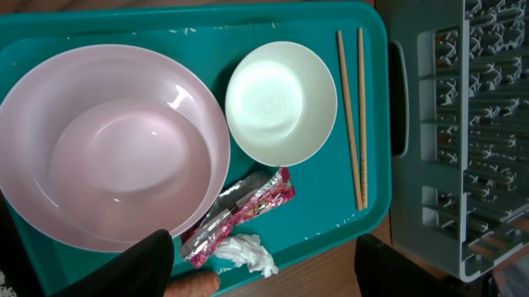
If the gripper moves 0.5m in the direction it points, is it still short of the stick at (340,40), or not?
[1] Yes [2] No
[2] No
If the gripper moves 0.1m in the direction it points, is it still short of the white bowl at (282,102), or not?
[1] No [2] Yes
[2] Yes
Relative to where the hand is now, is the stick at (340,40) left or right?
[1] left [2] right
[2] right
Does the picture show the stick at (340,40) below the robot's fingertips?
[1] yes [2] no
[2] no
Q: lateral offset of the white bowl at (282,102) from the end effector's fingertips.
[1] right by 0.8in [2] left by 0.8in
[1] right by 0.8in
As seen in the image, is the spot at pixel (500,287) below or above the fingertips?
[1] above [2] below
[2] below
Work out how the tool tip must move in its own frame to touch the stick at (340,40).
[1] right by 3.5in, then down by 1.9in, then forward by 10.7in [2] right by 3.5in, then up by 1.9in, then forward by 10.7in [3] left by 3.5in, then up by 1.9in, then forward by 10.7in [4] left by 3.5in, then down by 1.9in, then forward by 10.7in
[2] right by 3.5in, then up by 1.9in, then forward by 10.7in
